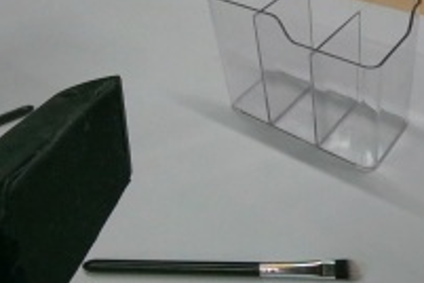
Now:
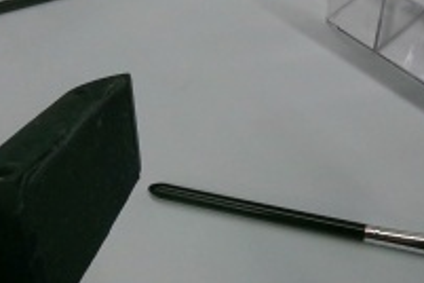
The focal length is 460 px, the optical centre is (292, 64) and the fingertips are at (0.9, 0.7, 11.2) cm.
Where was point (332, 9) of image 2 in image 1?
[234, 97]
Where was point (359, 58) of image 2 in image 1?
[258, 132]
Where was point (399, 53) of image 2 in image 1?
[291, 123]
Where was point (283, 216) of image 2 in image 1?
[194, 268]
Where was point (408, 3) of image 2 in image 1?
[299, 82]
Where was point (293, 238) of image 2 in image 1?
out of view
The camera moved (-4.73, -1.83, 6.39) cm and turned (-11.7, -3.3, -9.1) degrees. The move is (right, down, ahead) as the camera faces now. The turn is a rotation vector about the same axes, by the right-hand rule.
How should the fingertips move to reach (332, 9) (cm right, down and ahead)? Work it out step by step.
Match in image 1: (234, 97)
Lens distortion: small
With the camera's turn undone = (234, 97) rotated by (11.7, 3.3, 9.1) degrees = (263, -4)
Parallax in x = 263 - 332 = -69 px
Pixels from centre = 263 - 292 = -29 px
Depth = (focal length * move right - pixels from centre * move ahead) / parallax = (460 * (-4.73) - (-29) * 6.39) / (-69) = (-2175.8 - (-185.31)) / (-69) = -1990.49 / (-69) = 28.8 cm
Right of the camera = (x - centre x) * depth / focal length = (332 - 292) * 28.8 / 460 = 2.5 cm
Down from the camera = (y - centre y) * depth / focal length = (9 - 64) * 28.8 / 460 = -3.4 cm
From the fingertips = (right, down, depth) - fingertips = (2.5, -3.4, 28.8) - (0.9, 0.7, 11.2) = (1.6, -4.1, 17.6) cm
Between the fingers? no
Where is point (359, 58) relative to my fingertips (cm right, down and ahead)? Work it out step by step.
Match in image 1: (258, 132)
Lens distortion: small
With the camera's turn undone = (258, 132) rotated by (11.7, 3.3, 9.1) degrees = (282, 34)
Parallax in x = 282 - 359 = -77 px
Pixels from centre = 282 - 292 = -10 px
Depth = (focal length * move right - pixels from centre * move ahead) / parallax = (460 * (-4.73) - (-10) * 6.39) / (-77) = (-2175.8 - (-63.9)) / (-77) = -2111.9 / (-77) = 27.4 cm
Right of the camera = (x - centre x) * depth / focal length = (359 - 292) * 27.4 / 460 = 4.0 cm
Down from the camera = (y - centre y) * depth / focal length = (58 - 64) * 27.4 / 460 = -0.4 cm
From the fingertips = (right, down, depth) - fingertips = (4.0, -0.4, 27.4) - (0.9, 0.7, 11.2) = (3.1, -1.1, 16.2) cm
Between the fingers? no
